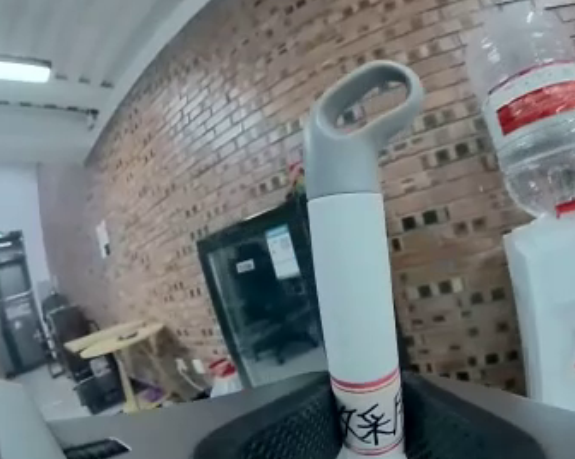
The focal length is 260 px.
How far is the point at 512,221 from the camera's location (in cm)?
60.8

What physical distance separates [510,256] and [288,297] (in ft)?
1.831

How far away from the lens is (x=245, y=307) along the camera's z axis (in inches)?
27.69

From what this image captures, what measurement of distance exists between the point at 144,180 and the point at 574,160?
7.345ft

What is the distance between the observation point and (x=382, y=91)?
82.5 centimetres

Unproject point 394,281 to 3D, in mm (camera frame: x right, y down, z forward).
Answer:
(382, 195, 878)

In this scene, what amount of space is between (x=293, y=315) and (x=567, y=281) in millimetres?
574

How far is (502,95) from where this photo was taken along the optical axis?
36.0 cm

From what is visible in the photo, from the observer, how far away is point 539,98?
29.1 centimetres

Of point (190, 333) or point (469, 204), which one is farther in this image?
point (190, 333)

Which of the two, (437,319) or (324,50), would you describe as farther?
(324,50)

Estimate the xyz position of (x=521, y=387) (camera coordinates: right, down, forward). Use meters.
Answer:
(0.815, 0.616, 0.603)

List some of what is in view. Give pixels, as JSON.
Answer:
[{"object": "grey handle", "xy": [341, 158]}]

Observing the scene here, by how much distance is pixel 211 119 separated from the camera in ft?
4.533

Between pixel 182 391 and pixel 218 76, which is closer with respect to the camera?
pixel 218 76

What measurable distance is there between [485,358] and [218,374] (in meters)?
1.256

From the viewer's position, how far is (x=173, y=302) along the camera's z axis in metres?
1.824

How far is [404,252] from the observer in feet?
2.763
